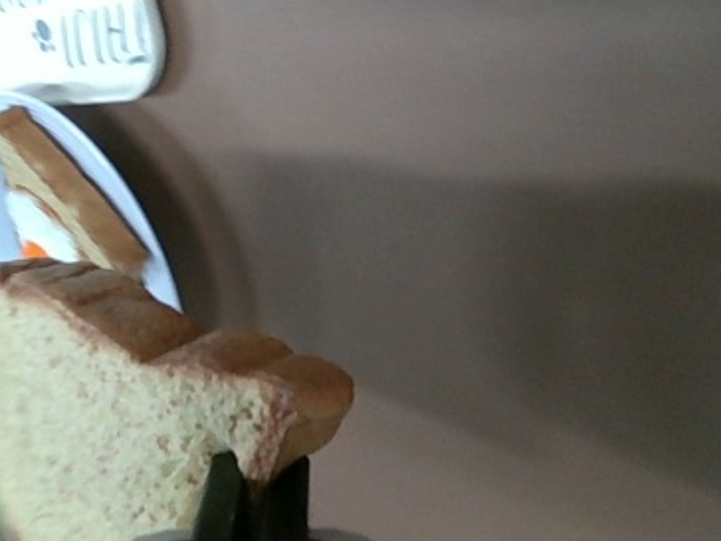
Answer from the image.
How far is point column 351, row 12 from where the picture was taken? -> 28.9 cm.
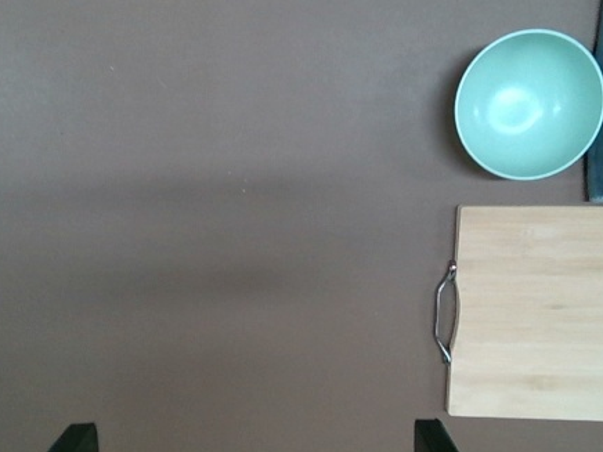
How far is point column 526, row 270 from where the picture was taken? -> 55.7 cm.
